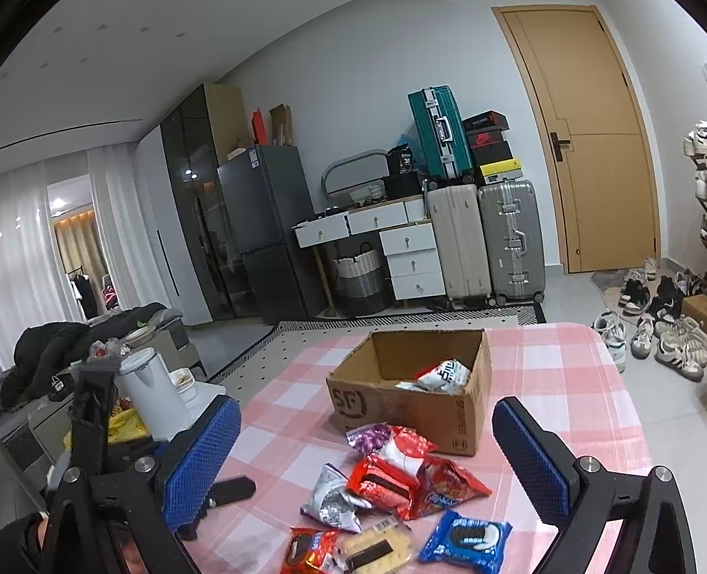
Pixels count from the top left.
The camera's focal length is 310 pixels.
Operator: At which pixel can you see a white snack bag, and how far away, in centimeters?
Robot: [444, 374], 40 centimetres
Operator: Where in the image do you see a silver bag, and how far from the camera (in centimeters)?
Robot: [329, 501], 26 centimetres
Operator: Estimate the distance from the camera to point [491, 104]. Use centimeters. Round it.
Robot: 176 centimetres
Operator: Find the depth of the red cookie packet at pixel [383, 486]. Use centimeters. Round it.
Robot: 27 centimetres
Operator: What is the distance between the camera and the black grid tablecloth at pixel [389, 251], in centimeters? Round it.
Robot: Black grid tablecloth not visible
Operator: Give me the depth of point [226, 235]. Use centimeters. Round it.
Robot: 254 centimetres
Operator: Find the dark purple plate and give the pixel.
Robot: Dark purple plate not visible
